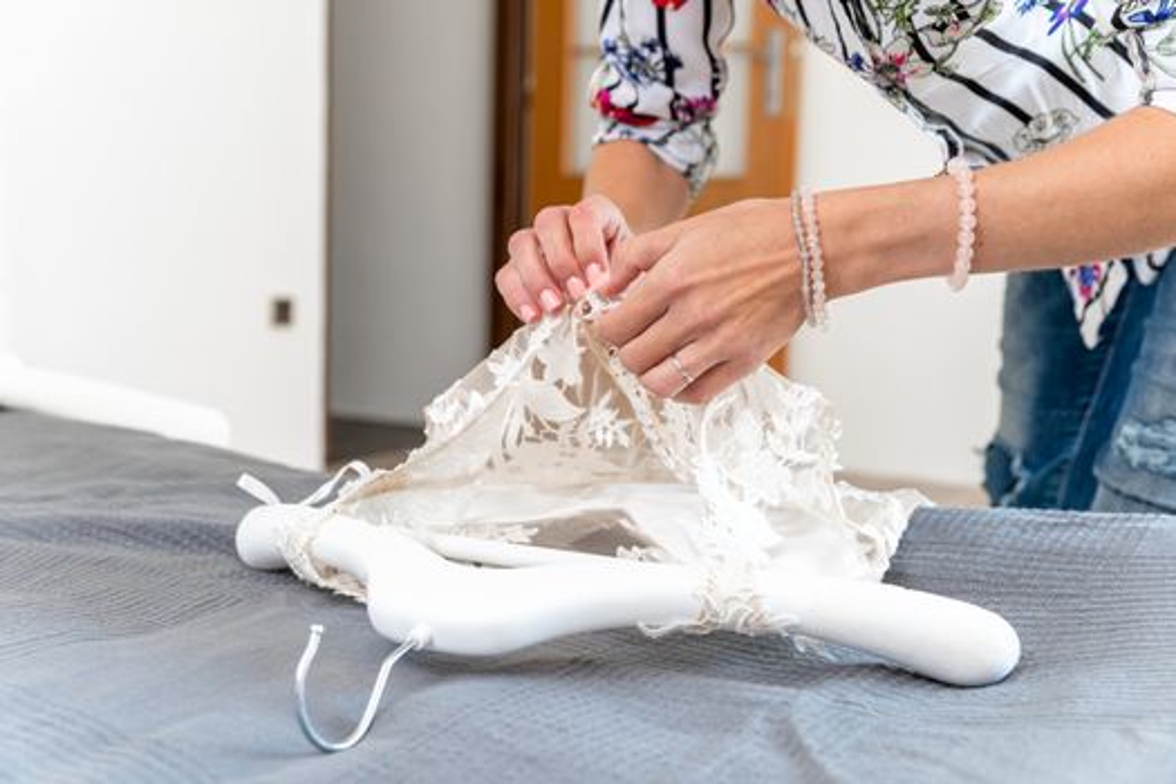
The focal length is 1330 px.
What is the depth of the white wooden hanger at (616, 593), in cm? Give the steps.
Opposite edges: (236, 554), (1020, 657)
True size ≈ 39.7 cm
Size in the image = √((1020 - 236)² + (657 - 554)²) = 791 px
Distance from the camera = focal length · true size / size in the image = 1330 · 39.7 / 791 = 66.8 cm
